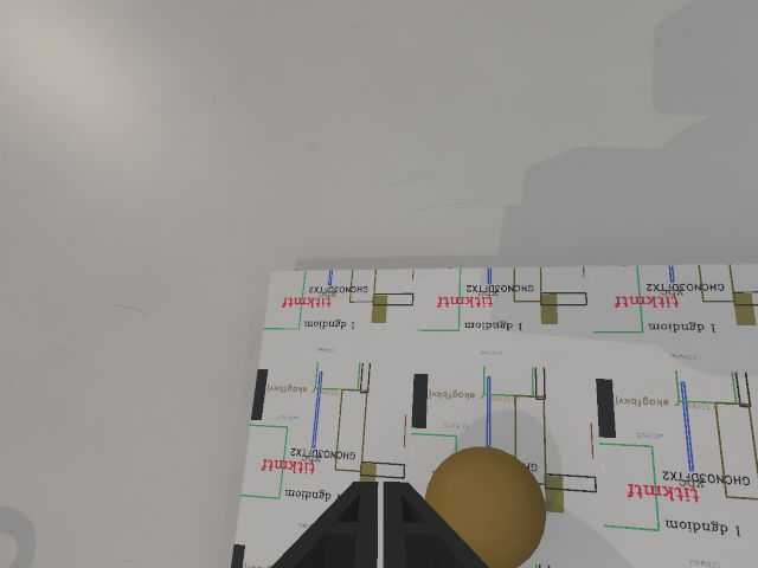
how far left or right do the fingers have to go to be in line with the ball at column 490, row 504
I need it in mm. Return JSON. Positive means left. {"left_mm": -36}
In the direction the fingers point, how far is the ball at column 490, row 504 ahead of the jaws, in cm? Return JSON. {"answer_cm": 7.1}
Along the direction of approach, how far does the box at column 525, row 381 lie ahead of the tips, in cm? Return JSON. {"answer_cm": 12.7}
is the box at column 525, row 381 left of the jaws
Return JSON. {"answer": false}
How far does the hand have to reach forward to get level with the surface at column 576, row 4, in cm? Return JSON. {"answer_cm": 23.5}
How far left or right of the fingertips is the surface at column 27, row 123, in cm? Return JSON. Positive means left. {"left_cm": 24.0}
